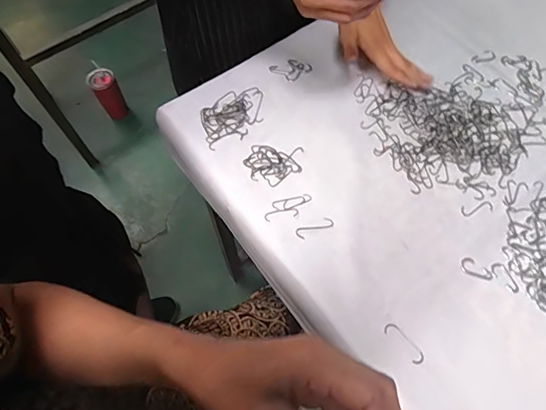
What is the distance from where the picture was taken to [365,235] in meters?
0.513

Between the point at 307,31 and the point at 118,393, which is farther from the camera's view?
the point at 307,31

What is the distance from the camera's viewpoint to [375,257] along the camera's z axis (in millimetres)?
500

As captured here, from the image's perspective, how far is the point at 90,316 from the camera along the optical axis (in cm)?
32.7

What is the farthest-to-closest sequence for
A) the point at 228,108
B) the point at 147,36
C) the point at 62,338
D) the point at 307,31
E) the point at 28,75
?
the point at 147,36
the point at 28,75
the point at 307,31
the point at 228,108
the point at 62,338

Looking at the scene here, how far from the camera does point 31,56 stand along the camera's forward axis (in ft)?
4.095

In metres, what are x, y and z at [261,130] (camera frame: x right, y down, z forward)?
(-0.015, -0.100, 0.579)

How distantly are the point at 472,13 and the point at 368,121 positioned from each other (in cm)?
27.0

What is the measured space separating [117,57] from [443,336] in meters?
1.378

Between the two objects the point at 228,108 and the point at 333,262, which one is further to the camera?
the point at 228,108

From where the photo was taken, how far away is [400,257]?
1.642ft

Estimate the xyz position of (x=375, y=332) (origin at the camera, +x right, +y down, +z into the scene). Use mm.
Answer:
(109, 137, 461)

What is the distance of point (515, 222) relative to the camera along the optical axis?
0.516m

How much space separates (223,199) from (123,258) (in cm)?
45.7

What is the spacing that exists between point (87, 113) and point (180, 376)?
145.3 centimetres

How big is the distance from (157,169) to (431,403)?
126.8cm

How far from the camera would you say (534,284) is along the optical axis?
1.584 ft

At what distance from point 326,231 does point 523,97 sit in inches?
13.58

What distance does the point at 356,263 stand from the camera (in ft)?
1.627

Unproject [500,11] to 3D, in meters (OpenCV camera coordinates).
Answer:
(0.352, -0.299, 0.668)

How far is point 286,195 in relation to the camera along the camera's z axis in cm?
53.6

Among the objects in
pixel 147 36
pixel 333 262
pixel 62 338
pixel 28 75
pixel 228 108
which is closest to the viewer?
pixel 62 338

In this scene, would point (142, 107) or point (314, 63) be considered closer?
point (314, 63)
